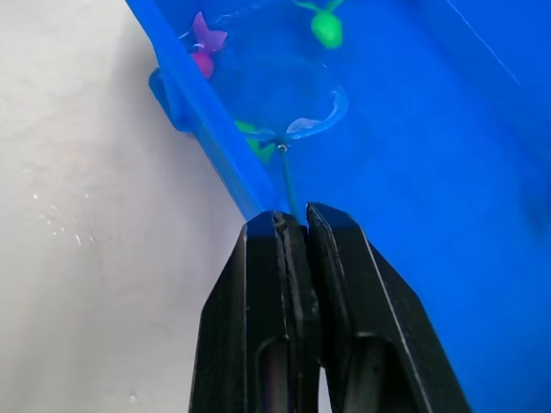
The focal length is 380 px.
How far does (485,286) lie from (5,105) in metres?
0.276

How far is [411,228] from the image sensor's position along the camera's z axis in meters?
0.197

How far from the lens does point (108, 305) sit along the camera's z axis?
0.173 m

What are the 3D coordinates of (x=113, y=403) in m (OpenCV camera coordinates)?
(-0.070, 0.086, 0.159)

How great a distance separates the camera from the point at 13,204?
0.604 ft

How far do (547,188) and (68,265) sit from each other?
26.1cm

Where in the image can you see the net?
(329, 111)

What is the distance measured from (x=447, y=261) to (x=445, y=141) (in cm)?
6.9

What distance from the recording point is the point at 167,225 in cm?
18.9

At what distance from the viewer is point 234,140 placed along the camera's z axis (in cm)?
12.3

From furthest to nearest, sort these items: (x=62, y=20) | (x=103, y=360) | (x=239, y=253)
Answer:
(x=62, y=20) → (x=103, y=360) → (x=239, y=253)

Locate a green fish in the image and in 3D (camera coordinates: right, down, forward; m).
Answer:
(325, 25), at (0.029, -0.103, 0.212)

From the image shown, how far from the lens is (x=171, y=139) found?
0.204 m

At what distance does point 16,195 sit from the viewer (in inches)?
7.32

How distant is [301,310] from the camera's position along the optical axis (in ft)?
0.203

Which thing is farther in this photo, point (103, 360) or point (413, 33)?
point (413, 33)

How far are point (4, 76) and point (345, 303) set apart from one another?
0.240 metres

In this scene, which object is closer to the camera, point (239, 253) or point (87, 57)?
point (239, 253)

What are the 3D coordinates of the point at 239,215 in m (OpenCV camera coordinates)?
(-0.018, 0.005, 0.192)
